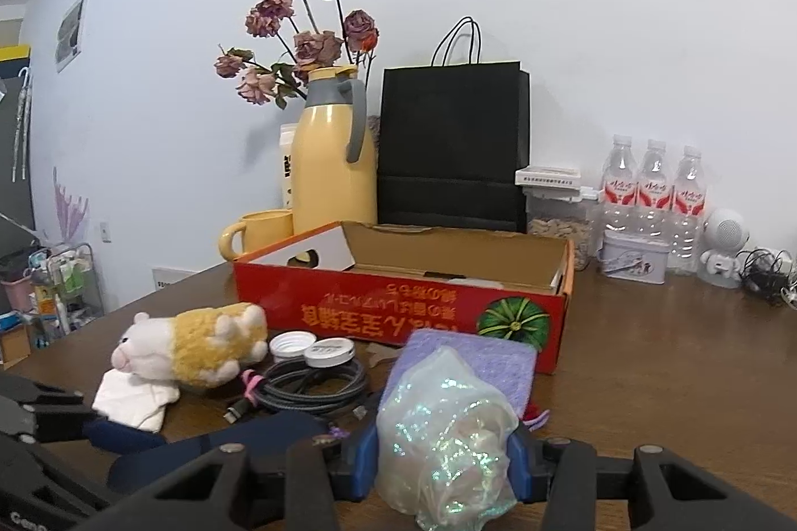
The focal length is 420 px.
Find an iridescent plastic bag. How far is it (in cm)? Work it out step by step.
Pixel: (445, 426)
Edge pixels: (389, 397), (510, 508)
Size in the image = √((510 - 389)² + (508 - 397)²) = 164 px
True size ≈ 4.9 cm
Depth = focal length · true size / size in the image = 420 · 4.9 / 164 = 12.5 cm
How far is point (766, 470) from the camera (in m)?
0.215
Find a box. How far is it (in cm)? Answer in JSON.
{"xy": [385, 282], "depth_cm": 34.9}
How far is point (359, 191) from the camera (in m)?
0.620
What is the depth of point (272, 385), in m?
0.281
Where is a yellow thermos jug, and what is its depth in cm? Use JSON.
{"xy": [334, 177], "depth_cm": 59.2}
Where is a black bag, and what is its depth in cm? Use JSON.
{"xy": [455, 125], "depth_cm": 64.4}
